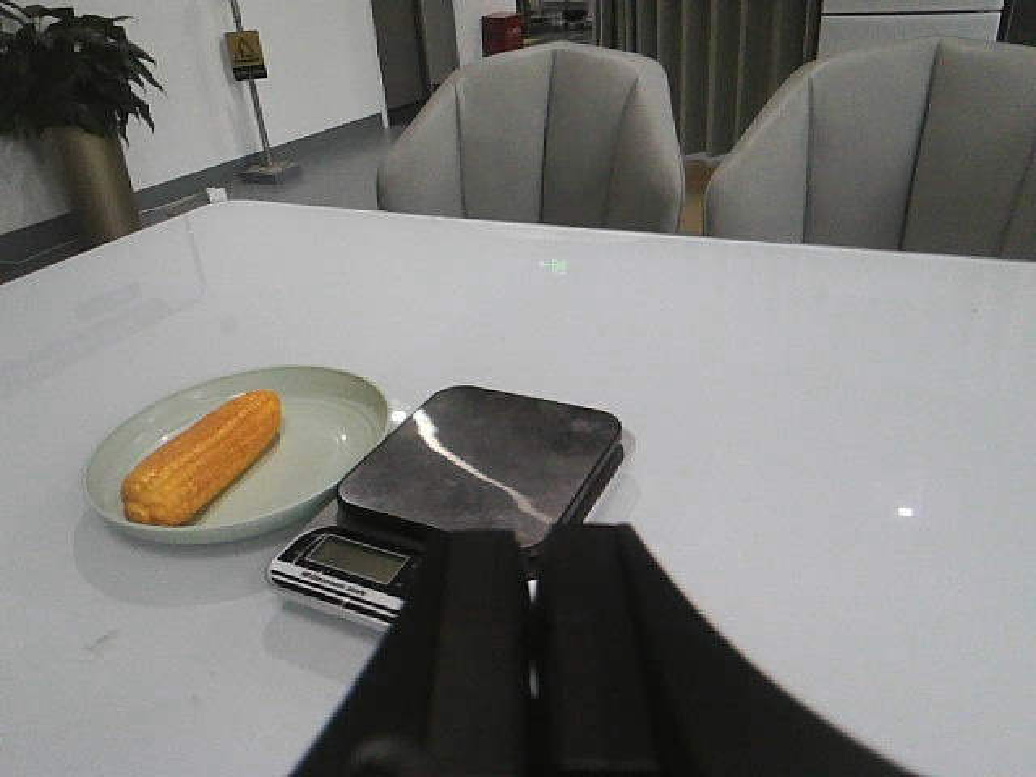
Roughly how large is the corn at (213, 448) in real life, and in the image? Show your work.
Actual span: about 12.9 cm
Opposite edges: (132, 520), (275, 394)
Apparent span = sqrt((275 - 132)^2 + (520 - 394)^2) = 191 px
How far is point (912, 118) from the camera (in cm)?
106.7
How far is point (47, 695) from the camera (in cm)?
39.6
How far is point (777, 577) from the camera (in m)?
0.430
